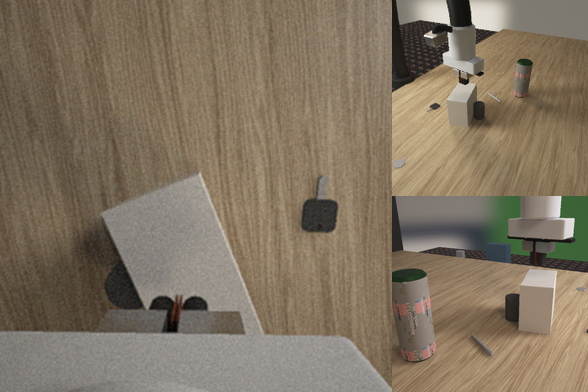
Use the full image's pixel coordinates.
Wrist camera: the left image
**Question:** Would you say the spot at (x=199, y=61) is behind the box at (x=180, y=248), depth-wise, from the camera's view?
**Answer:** yes

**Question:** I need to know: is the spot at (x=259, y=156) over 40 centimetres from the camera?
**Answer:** no

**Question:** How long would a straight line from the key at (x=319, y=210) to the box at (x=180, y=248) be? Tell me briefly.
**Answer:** Straight line: 14.0 centimetres.

